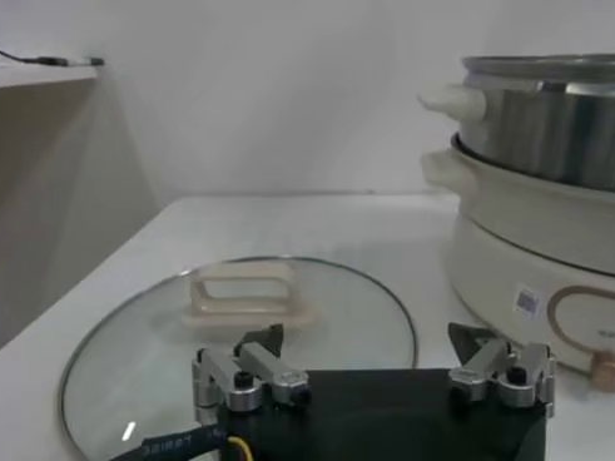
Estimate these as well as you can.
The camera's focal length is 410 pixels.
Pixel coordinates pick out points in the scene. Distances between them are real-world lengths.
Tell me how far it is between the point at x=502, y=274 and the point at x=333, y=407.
~22.1 centimetres
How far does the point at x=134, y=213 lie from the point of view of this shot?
~74.5 centimetres
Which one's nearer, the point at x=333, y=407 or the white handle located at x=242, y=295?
The point at x=333, y=407
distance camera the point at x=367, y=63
~60.3 centimetres
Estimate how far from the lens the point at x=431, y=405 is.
~14.6 centimetres
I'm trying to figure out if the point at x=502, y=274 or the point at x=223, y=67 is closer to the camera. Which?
The point at x=502, y=274
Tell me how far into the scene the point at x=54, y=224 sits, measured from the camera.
~76.8 centimetres
